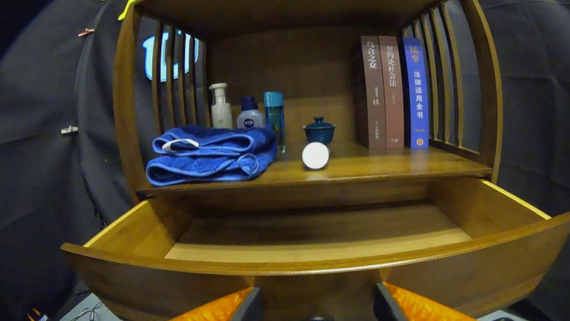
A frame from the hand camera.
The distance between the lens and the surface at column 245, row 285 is 5.0 in.
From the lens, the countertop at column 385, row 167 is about 12.2 in away.
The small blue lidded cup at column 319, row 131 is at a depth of 19.5 in.
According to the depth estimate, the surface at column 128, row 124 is 12.3 in from the camera.
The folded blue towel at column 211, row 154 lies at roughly 12.3 in from the camera.
